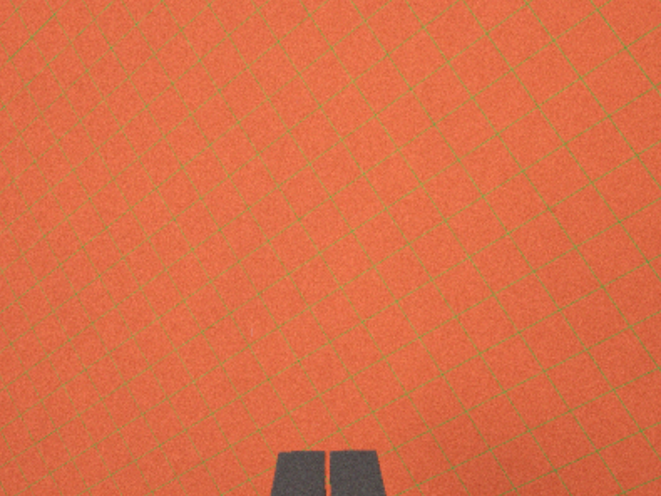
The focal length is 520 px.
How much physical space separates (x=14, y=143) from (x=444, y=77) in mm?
147

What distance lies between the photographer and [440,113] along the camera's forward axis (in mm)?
139

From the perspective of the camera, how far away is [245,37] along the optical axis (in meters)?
0.154

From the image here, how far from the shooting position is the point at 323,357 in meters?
0.153

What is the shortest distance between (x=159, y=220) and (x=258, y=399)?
0.064 meters

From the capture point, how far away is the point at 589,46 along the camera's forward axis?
128mm

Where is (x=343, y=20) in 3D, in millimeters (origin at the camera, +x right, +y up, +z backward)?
(4, 63, -145)

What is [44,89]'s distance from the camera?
6.93 inches

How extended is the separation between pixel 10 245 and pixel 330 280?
119 millimetres

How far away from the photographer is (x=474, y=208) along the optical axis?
0.138 meters

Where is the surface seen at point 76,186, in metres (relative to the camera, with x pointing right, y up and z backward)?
(-0.085, 0.020, -0.175)

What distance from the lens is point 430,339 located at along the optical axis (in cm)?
14.3

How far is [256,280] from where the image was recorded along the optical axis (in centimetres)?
15.7

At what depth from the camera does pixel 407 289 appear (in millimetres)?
144

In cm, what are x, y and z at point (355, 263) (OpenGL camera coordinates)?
(0.7, -0.5, -14.8)
